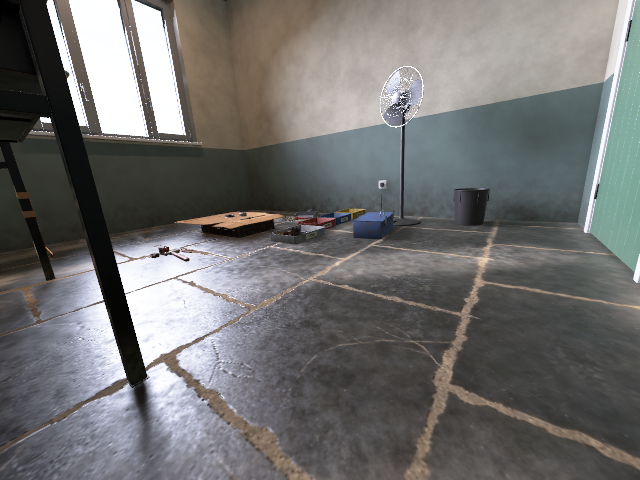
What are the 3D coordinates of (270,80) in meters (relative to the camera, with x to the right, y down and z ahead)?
(-0.622, -2.005, 3.158)

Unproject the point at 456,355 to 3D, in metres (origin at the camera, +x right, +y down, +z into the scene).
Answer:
(0.323, 0.274, 0.595)

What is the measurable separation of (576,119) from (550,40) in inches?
21.80

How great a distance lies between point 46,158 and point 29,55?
260.0 centimetres

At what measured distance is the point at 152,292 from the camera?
1.069 m

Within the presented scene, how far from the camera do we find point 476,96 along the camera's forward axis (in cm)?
197.6

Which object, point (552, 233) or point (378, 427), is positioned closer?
point (378, 427)

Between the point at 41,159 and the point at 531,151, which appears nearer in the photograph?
the point at 531,151

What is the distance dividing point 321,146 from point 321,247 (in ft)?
5.773

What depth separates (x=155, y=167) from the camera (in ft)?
9.333

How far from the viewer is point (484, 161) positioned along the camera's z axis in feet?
6.693

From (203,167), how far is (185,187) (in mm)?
366

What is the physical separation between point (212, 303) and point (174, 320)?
0.442 feet

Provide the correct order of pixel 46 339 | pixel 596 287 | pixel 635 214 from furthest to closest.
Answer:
pixel 635 214 > pixel 596 287 > pixel 46 339

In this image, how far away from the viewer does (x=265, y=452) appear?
0.409 meters

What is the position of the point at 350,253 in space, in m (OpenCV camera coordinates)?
(0.174, 0.077, 1.429)

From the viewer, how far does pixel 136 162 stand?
2698 mm

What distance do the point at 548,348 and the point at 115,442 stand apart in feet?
3.027

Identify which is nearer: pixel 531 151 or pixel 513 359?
pixel 513 359

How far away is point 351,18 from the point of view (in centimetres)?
240.4

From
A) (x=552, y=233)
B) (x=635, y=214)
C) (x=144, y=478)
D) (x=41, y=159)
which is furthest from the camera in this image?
(x=41, y=159)

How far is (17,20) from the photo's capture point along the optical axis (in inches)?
16.24

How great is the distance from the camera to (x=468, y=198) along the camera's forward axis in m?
1.871
